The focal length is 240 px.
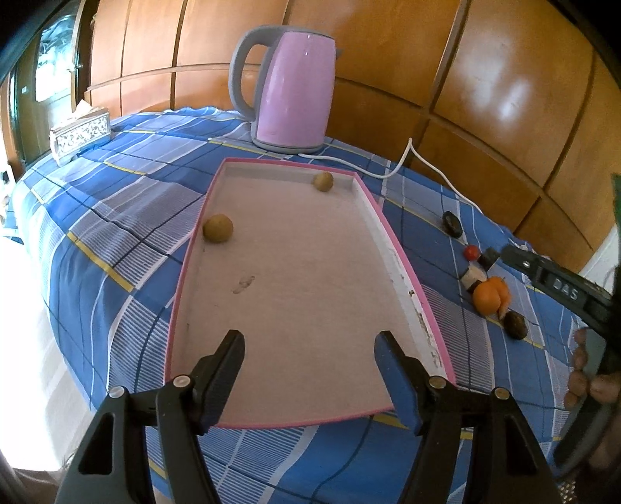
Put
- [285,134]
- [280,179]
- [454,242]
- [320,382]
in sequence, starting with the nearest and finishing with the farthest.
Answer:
[320,382], [280,179], [454,242], [285,134]

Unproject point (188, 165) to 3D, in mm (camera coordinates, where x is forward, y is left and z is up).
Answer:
(320, 191, 168)

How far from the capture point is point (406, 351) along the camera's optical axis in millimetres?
179

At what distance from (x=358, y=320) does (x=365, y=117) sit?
0.49 m

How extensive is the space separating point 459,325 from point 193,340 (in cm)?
25.6

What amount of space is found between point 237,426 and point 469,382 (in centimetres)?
20.2

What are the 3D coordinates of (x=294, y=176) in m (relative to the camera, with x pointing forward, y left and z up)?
(0.314, 0.019, 0.131)

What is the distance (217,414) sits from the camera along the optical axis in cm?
6.9

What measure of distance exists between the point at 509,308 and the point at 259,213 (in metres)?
0.39

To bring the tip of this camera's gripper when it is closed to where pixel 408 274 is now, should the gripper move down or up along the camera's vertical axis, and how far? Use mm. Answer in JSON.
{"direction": "up", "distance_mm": 31}

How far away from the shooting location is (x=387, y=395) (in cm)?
15.1

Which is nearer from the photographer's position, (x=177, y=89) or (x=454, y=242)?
(x=454, y=242)

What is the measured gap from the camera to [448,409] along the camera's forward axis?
5.6cm

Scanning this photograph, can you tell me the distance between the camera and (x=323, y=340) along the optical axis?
0.17 m

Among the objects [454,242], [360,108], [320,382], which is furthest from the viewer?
[360,108]

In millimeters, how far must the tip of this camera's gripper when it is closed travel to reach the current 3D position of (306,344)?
42

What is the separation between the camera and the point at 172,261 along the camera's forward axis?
0.19 m

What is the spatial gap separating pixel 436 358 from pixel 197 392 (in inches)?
6.52

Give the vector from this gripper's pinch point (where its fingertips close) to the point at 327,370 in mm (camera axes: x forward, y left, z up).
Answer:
(27, -14, -36)

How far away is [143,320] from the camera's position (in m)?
0.15

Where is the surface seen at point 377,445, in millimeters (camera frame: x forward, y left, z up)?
(131, -49, -124)

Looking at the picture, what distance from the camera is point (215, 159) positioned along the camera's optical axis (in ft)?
1.13

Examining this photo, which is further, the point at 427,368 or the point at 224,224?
the point at 224,224

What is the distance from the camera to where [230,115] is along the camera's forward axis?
52.7cm

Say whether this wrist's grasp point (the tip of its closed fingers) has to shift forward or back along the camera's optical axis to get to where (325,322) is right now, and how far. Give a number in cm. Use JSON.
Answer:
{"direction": "forward", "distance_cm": 5.3}

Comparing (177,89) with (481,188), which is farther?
(177,89)

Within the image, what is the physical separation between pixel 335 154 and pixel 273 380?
0.43 meters
